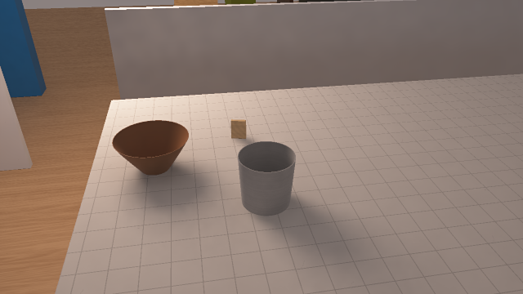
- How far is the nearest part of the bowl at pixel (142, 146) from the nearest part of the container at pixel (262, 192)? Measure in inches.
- ~5.6 inches
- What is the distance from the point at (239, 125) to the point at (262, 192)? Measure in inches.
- ~12.1 inches
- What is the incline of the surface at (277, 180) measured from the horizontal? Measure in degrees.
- ~87 deg
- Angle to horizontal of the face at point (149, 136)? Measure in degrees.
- ~58 deg
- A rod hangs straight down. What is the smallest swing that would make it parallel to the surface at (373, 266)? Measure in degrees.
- ~90 deg
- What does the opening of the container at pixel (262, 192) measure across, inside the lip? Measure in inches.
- ~4.3 inches
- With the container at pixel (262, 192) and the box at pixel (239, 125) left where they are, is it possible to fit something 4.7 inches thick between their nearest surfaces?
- yep
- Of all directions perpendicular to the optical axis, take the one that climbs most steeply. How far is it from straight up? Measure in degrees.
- ~31 deg
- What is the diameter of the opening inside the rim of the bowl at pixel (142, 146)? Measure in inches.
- ~6.4 inches
